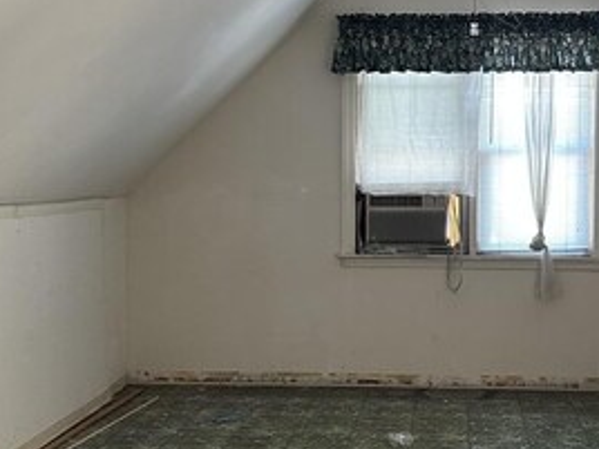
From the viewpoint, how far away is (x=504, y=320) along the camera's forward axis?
223 inches

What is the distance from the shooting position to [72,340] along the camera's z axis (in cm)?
522

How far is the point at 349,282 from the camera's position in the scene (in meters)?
5.83

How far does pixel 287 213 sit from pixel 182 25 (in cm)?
199

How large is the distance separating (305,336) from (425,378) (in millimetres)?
811

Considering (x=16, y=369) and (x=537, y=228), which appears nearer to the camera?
(x=16, y=369)

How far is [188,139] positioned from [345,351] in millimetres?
1676

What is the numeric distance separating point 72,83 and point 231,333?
2549mm

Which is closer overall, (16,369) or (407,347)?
(16,369)

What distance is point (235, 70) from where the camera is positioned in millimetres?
5480

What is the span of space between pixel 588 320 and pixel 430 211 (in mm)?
1200

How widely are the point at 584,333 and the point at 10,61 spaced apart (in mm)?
3810

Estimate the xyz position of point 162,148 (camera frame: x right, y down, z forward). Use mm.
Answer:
(-823, -464, 5743)

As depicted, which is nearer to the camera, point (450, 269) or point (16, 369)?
point (16, 369)

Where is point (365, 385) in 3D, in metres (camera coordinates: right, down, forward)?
(0.42, 1.02, 5.81)

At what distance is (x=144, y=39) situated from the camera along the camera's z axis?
3.94m

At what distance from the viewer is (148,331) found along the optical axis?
6072 millimetres

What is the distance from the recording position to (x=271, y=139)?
588 cm

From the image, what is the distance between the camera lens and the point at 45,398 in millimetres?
4877

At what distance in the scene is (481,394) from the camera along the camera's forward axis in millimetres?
5561

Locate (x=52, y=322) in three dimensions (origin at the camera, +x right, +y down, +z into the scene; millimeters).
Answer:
(-1269, 511, 4980)
